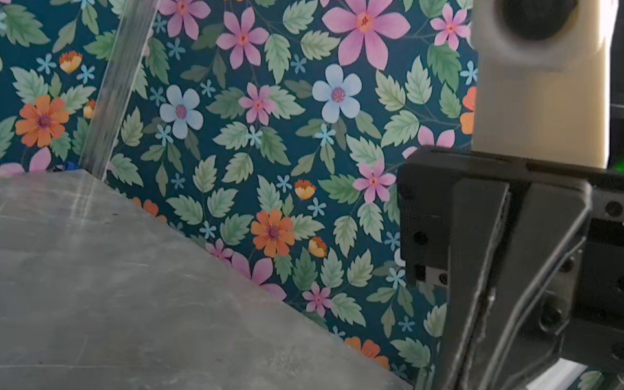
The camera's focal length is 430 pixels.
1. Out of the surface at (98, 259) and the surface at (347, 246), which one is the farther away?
surface at (347, 246)
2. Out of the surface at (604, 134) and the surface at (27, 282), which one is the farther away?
surface at (27, 282)
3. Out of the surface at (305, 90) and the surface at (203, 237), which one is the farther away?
surface at (203, 237)
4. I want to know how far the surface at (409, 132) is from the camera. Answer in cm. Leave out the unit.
71.5
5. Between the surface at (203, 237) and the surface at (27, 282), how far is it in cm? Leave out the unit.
32.8
